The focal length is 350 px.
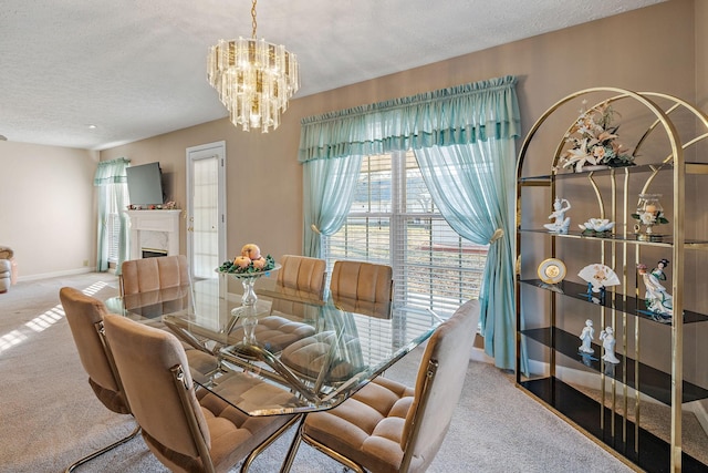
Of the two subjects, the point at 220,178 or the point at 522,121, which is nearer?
the point at 522,121

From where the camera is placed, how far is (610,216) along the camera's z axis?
2459 mm

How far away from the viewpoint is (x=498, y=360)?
9.18 ft

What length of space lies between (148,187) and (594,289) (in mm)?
6264

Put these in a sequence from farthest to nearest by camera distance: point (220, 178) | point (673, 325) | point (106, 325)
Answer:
point (220, 178), point (673, 325), point (106, 325)

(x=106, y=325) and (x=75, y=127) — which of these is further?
(x=75, y=127)

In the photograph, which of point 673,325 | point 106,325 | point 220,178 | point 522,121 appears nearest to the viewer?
point 106,325

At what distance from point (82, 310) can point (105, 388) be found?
0.44 meters

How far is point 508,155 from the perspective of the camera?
2.76m

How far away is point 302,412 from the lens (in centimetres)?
122

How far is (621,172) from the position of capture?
2.16 m

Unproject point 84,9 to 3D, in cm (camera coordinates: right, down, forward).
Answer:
(-173, -146, 229)

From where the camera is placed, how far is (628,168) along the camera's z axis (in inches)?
74.6

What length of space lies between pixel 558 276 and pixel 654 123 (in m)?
1.05

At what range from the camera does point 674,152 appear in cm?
157

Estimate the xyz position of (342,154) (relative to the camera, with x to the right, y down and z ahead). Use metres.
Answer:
(-0.12, -0.82, 3.57)

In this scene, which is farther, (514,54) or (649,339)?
(514,54)

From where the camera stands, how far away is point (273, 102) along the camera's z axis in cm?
213

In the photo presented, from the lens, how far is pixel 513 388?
255 centimetres

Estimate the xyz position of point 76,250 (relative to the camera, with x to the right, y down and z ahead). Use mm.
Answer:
(-5654, 293, 7242)

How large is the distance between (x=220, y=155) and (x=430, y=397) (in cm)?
459

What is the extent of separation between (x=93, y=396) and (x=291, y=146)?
2915 mm

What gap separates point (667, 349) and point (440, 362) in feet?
7.10
